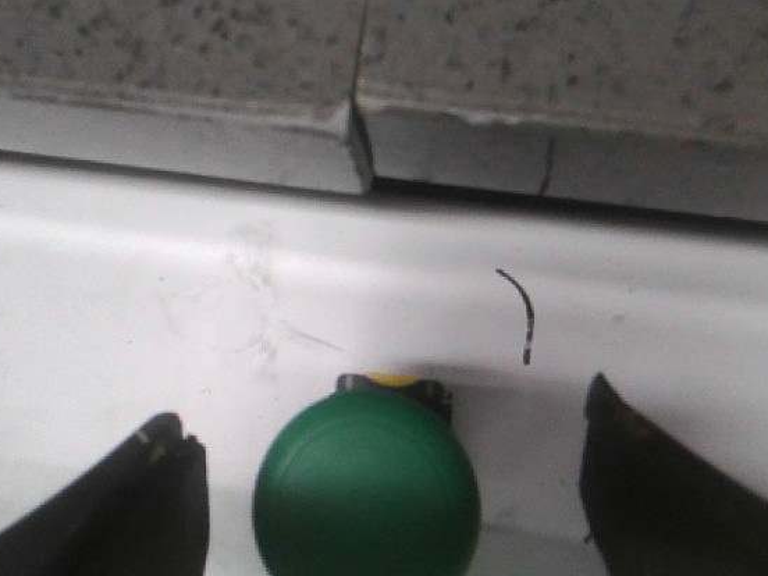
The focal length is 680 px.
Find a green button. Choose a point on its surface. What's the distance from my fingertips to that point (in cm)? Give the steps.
Where the fingertips would meet: pixel (393, 458), depth ≈ 11.7 cm
Green button: pixel (366, 501), depth ≈ 11.1 cm
Forward = object depth - fingertip depth = 11.1 - 11.7 = -0.6 cm
Right of the fingertips ≈ -0.4 cm
Down from the fingertips ≈ 0.5 cm
Total distance = √(forward² + right² + down²) = √((-0.6)² + (-0.4)² + 0.5²) = 0.9 cm
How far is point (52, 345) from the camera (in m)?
0.197
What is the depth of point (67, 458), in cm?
19.2
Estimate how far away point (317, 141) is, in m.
0.108
